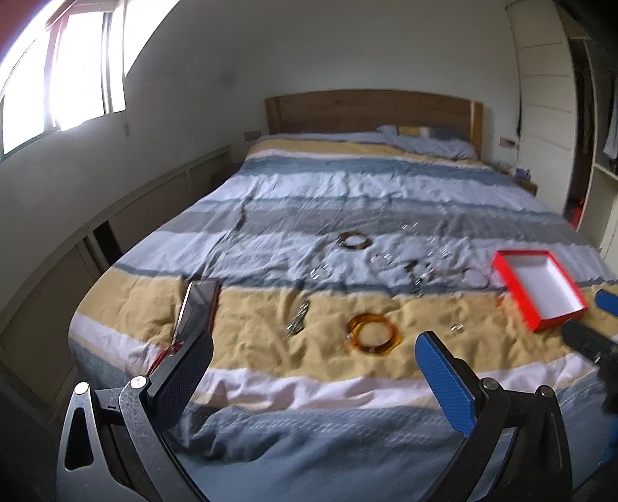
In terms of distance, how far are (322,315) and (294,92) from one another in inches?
78.27

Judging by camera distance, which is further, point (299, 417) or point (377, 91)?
point (377, 91)

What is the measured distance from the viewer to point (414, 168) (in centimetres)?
110.4

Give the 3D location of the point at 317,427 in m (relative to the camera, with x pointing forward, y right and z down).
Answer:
(0.204, 0.004, 0.170)

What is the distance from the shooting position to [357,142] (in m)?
1.465

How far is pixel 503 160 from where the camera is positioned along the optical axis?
1.553 metres

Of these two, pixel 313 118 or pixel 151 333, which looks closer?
pixel 151 333

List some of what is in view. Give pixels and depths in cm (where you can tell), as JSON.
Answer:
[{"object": "open red box", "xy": [540, 290]}, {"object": "amber bangle", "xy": [374, 333]}, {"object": "phone", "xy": [197, 309], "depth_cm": 41.5}]

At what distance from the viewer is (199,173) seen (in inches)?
65.81

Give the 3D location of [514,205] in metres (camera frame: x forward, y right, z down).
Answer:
(0.698, 0.823, -0.237)

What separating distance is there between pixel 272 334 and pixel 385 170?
39.38 inches

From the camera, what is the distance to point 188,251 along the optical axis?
571mm

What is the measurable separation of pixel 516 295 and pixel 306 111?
194.4cm

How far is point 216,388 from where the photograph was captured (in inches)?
11.15

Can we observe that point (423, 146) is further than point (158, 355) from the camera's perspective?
Yes

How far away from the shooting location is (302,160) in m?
1.315

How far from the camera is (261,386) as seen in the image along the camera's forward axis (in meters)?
0.281
